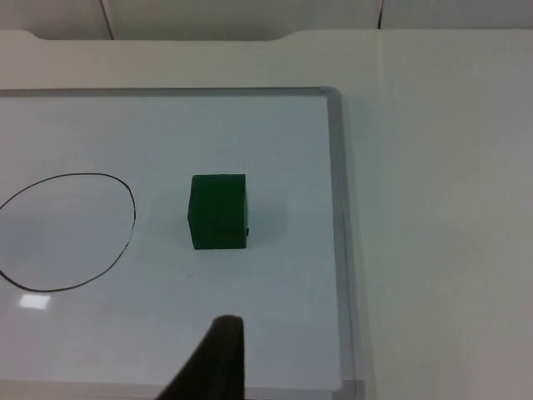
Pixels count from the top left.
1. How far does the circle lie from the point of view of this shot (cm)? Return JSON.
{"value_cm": 49.8}
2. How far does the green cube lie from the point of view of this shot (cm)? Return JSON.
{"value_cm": 43.9}
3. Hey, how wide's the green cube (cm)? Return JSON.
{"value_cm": 5.1}
